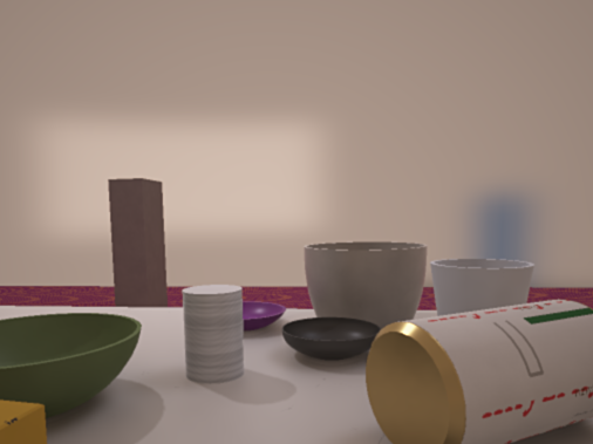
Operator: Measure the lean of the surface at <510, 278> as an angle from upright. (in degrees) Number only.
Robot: 8
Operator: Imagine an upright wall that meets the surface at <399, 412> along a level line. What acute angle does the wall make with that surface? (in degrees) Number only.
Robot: 0
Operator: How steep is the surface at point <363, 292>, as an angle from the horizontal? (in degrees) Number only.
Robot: 81
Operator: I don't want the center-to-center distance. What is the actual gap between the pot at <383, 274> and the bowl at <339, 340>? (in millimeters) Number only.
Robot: 18
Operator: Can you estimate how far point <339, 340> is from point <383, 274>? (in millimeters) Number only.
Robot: 73
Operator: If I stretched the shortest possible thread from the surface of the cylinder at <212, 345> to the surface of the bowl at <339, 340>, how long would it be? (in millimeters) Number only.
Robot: 39
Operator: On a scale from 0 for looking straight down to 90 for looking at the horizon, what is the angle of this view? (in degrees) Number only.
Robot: 89
